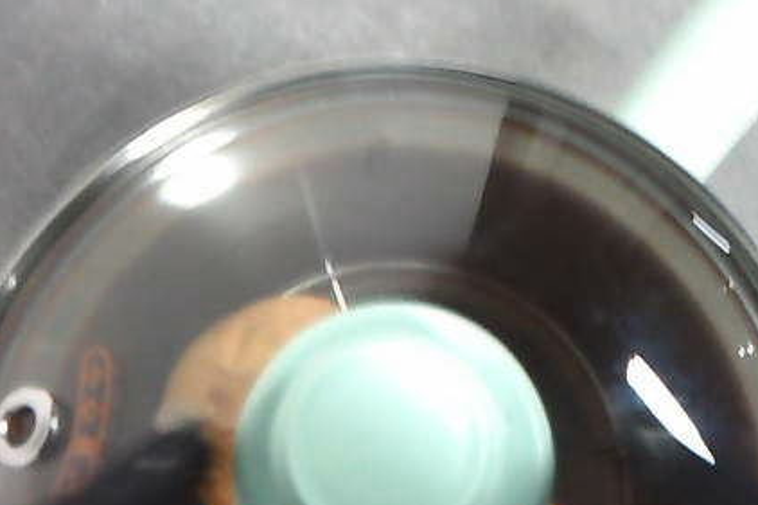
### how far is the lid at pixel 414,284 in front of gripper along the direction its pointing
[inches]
approx. 2.3 in

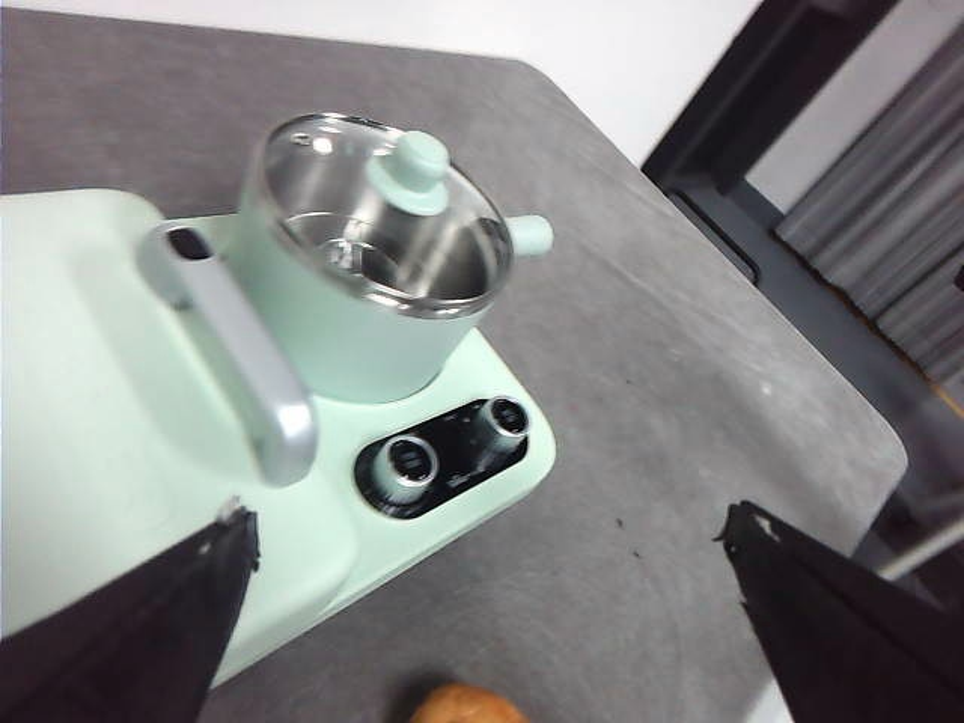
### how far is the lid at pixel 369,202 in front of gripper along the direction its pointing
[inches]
approx. 11.4 in

